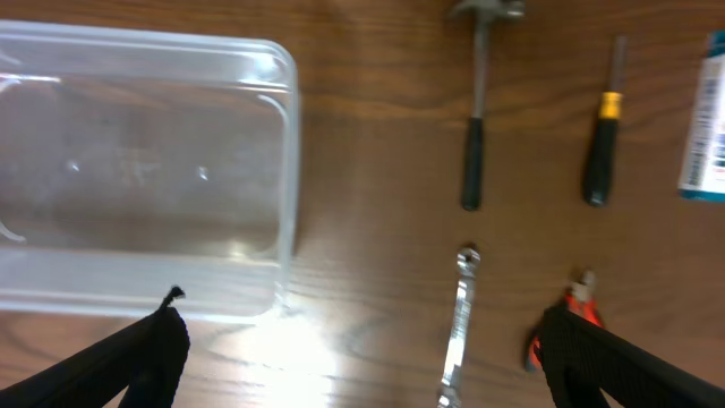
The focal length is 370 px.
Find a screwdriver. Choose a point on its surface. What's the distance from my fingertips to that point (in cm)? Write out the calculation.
Where the fingertips would meet: at (358, 337), depth ~ 9.5 cm
Screwdriver: at (600, 160), depth ~ 31.7 cm
Ahead = object depth - fingertip depth = 31.7 - 9.5 = 22.2 cm
Right of the fingertips ~ 21.1 cm
Down from the fingertips ~ -7.1 cm
Total distance = sqrt(ahead**2 + right**2 + down**2) = sqrt(22.2**2 + 21.1**2 + (-7.1)**2) = 31.4 cm
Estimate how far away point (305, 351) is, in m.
0.353
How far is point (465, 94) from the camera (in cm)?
32.7
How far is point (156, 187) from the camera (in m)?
0.336
